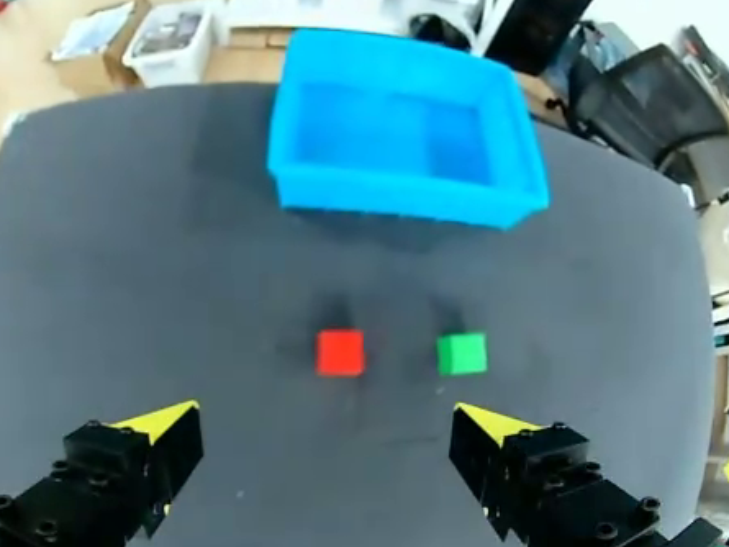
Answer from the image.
**Question:** Suppose a caption reads 'the small green cube at (462, 351) appears on the right side of the red cube at (341, 359)'. Is the caption correct?
[A] yes
[B] no
**Answer:** A

**Question:** Knock the red cube at (341, 359) into the small green cube at (462, 351): which way does the small green cube at (462, 351) go on camera, right or left?
[A] left
[B] right
**Answer:** B

